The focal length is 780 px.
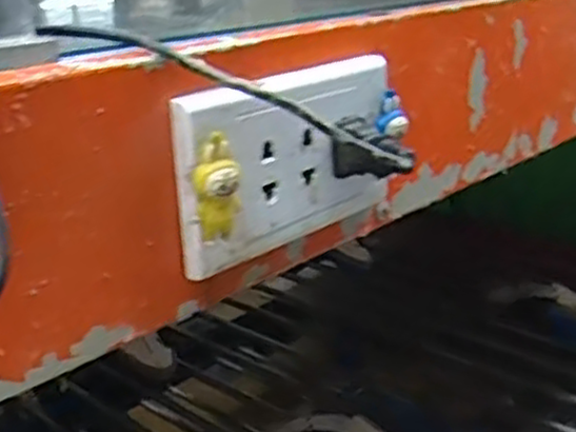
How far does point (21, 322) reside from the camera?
0.822 feet

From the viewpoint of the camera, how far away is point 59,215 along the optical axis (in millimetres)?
251

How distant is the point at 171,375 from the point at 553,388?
1.677 feet

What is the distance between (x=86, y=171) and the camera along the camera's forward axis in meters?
0.257

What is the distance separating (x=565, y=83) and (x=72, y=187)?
0.374m

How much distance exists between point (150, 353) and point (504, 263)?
2.283 ft

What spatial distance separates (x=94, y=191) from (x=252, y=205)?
6.7 cm

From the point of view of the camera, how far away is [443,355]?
44.45 inches

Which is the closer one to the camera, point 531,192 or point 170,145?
point 170,145

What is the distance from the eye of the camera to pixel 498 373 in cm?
107.5

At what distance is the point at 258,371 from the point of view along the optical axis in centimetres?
123.7

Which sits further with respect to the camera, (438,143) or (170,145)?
(438,143)

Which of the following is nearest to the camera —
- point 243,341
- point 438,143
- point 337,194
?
point 337,194

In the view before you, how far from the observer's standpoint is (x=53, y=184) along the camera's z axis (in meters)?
0.247

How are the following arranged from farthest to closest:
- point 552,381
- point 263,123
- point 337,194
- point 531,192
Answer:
1. point 531,192
2. point 552,381
3. point 337,194
4. point 263,123

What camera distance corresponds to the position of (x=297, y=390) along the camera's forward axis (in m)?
1.223

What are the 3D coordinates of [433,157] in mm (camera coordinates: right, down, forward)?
(77, -31, 416)

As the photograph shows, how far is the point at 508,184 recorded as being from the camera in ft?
4.592

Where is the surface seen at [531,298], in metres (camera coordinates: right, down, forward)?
(0.353, 0.120, 1.132)

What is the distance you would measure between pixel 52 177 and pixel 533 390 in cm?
91.8

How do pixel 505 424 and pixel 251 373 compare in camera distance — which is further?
pixel 251 373

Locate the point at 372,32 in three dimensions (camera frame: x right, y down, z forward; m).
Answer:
(0.039, -0.084, 0.358)

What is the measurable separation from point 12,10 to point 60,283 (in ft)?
0.291
